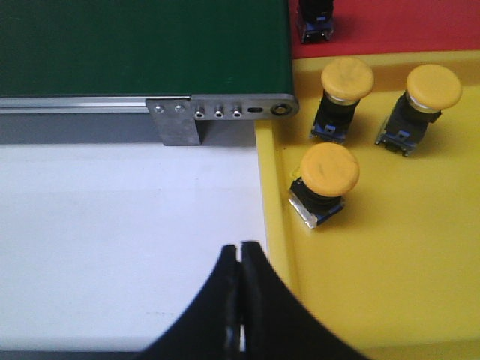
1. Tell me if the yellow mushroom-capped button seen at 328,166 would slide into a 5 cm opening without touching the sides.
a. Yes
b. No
a
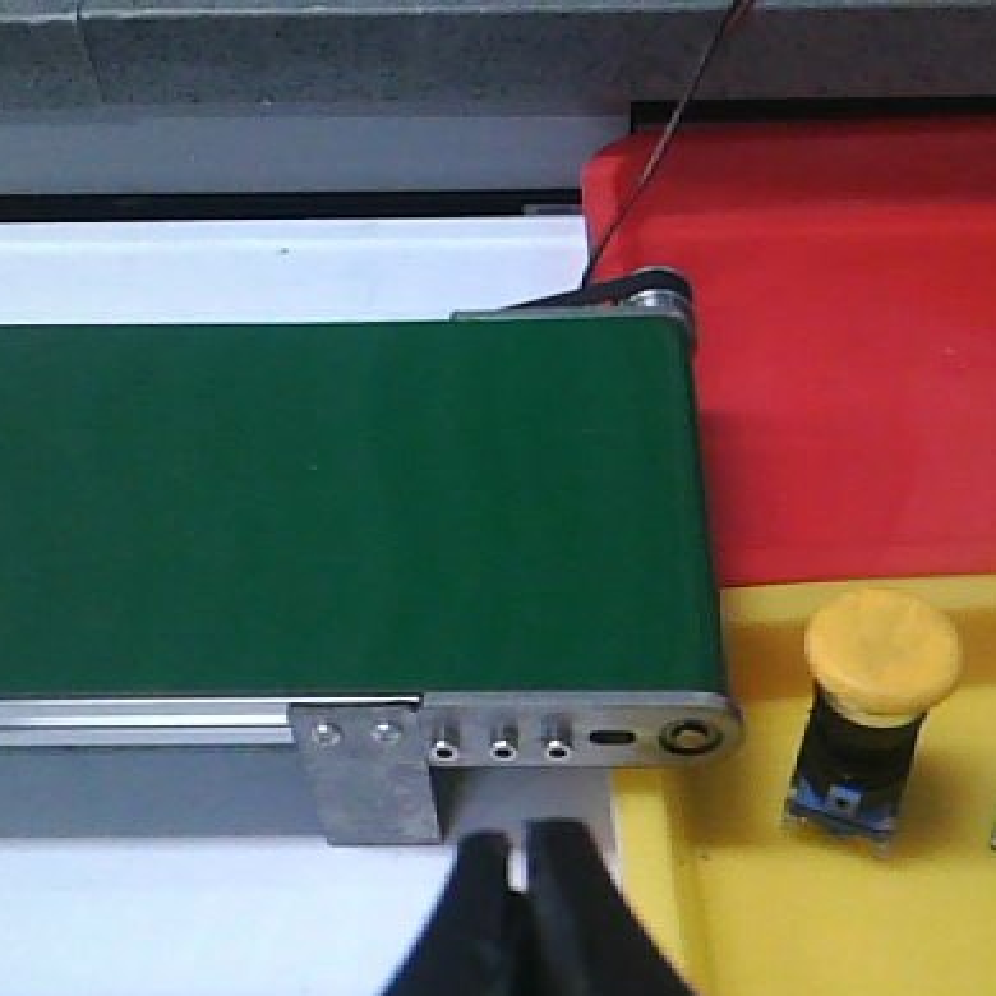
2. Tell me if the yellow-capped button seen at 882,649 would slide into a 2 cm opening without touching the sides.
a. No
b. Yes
a
